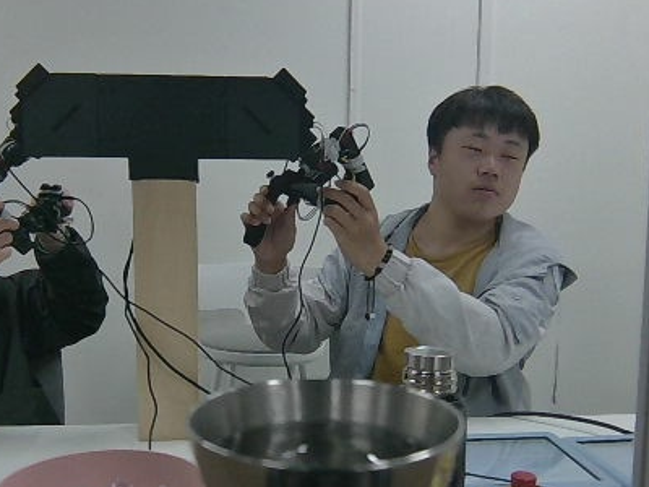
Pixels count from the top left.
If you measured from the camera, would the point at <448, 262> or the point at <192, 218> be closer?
Between the point at <448, 262> and the point at <192, 218>, the lens is nearest to the point at <192, 218>.
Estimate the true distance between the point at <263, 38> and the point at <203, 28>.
The point at <263, 38> and the point at <203, 28> sit about 0.19 metres from each other.
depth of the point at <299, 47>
From where the picture was taken, the point at <299, 47> is about 2.44 metres away.
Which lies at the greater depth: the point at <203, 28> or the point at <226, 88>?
In terms of distance to the camera, between the point at <203, 28> and the point at <226, 88> the larger belongs to the point at <203, 28>.
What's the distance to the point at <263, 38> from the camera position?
The point at <263, 38> lies at roughly 2.42 metres from the camera.
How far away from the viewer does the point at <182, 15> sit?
The distance between the lens and the point at <182, 15> is 2.37 metres.
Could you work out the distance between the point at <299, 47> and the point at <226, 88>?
The vector from the point at <299, 47> to the point at <226, 88> has a length of 1.40 metres.
